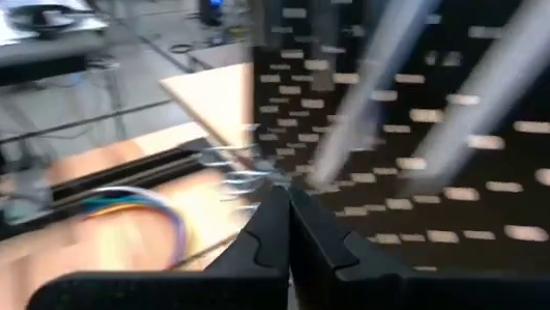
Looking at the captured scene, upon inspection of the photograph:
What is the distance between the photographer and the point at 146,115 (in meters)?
2.39

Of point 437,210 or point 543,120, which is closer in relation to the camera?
point 543,120

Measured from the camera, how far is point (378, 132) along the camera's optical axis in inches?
7.12

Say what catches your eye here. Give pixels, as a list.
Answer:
- ring holders [252,173]

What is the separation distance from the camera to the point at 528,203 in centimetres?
13.5

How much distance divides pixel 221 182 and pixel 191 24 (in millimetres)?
4600

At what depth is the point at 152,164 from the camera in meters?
0.61

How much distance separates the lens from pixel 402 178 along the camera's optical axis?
0.18 meters

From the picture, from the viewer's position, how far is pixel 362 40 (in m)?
0.17

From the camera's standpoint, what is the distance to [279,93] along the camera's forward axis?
24.7 cm

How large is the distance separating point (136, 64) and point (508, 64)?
11.753 ft

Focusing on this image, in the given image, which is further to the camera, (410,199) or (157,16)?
(157,16)

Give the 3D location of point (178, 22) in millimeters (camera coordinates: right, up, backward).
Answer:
(-1399, 1922, -4708)

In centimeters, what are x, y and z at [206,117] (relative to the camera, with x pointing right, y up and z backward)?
(-17.4, 9.5, -83.8)

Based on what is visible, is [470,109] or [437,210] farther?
[437,210]

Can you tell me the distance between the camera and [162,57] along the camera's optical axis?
11.406ft

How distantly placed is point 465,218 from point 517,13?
0.09 meters

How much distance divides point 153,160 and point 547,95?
0.59m
